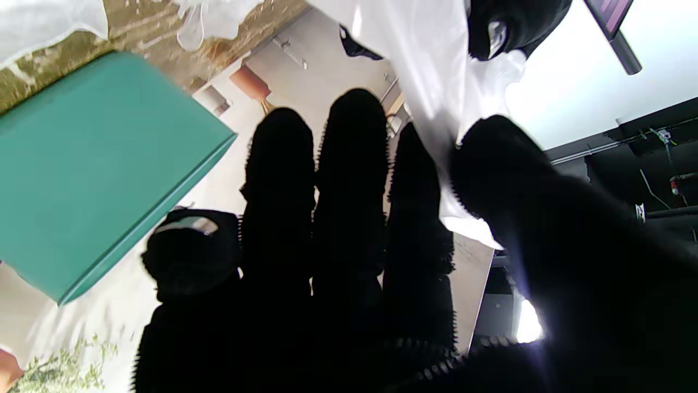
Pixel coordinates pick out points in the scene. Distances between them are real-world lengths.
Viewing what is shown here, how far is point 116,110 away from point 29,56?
72 mm

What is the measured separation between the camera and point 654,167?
311.9 centimetres

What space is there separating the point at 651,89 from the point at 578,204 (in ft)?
12.49

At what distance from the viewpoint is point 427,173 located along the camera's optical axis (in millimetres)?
98

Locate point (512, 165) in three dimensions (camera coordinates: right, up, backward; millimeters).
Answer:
(42, 7, -72)

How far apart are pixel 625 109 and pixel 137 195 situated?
3.93 metres

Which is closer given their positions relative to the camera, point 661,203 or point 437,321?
point 437,321

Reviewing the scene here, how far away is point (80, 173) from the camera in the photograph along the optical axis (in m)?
0.27

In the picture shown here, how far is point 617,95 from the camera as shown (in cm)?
264.5

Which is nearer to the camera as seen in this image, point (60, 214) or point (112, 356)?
point (60, 214)

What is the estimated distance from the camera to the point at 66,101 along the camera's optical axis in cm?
27.4

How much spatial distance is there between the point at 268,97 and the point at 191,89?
27.0cm

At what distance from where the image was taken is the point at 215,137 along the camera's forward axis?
1.107 feet

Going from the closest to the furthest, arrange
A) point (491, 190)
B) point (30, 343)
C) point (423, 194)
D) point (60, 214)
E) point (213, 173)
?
point (491, 190)
point (423, 194)
point (60, 214)
point (30, 343)
point (213, 173)

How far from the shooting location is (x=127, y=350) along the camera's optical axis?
563mm

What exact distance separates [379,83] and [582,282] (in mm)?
1123

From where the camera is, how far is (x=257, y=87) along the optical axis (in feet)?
2.71

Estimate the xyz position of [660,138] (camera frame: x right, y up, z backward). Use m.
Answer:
(3.234, 0.566, -2.938)

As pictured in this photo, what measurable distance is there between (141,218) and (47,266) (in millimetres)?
78

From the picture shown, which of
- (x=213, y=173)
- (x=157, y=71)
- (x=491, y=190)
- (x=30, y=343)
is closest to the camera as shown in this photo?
(x=491, y=190)

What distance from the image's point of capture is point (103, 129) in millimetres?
284

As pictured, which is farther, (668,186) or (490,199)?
(668,186)

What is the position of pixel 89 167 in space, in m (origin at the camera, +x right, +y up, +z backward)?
(-0.228, 0.025, -0.270)
